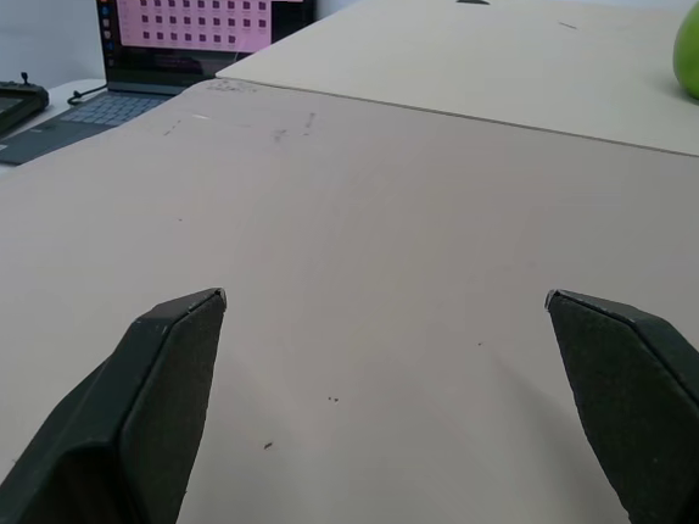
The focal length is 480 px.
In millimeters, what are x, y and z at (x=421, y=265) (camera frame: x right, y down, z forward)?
(25, 1, 169)

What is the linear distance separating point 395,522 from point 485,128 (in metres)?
0.22

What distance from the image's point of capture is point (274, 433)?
0.11 meters

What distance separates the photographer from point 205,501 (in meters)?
0.10

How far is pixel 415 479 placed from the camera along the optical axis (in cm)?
10.7

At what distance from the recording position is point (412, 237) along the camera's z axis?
0.18m

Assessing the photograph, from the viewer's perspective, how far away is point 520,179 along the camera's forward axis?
22.0 centimetres

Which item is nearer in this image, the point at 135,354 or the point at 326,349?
the point at 135,354

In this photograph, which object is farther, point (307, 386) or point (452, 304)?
point (452, 304)

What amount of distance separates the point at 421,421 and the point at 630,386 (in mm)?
55

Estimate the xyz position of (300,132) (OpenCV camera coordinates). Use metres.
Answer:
(-0.026, -0.069, 0.256)

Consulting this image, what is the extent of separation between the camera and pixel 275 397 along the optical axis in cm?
12.2

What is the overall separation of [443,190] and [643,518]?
0.16 metres

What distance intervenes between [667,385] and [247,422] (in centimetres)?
8.7

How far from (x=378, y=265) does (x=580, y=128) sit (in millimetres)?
170

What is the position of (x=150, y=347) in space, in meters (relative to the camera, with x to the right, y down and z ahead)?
(-0.029, 0.012, 0.069)

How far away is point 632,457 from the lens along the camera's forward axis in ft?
0.24

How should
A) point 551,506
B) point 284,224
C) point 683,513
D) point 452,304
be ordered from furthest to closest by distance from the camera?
point 284,224 > point 452,304 > point 551,506 > point 683,513

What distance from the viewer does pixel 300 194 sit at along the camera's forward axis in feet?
0.68

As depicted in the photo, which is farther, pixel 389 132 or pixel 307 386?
pixel 389 132

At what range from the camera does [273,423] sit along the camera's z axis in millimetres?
116

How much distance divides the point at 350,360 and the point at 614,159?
0.19 m

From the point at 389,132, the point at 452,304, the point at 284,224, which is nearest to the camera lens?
the point at 452,304
